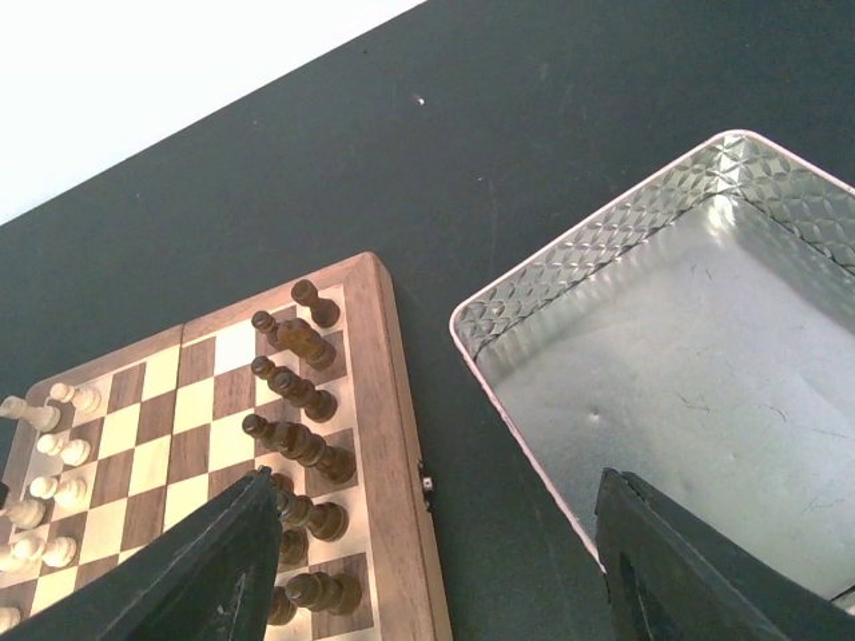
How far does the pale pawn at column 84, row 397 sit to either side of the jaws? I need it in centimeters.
left by 22.8
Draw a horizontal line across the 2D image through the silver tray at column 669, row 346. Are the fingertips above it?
no
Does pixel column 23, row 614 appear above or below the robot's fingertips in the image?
below
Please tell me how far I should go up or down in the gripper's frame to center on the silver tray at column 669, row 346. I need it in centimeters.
down by 5.0
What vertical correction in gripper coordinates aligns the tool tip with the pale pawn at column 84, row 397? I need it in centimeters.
down by 12.2
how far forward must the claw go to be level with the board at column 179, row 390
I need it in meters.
0.200
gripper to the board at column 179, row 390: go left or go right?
left
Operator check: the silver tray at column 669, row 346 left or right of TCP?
right
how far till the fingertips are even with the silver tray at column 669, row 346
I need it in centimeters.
15.4
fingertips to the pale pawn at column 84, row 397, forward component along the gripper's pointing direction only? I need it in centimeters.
20.9
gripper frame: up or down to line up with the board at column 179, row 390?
down
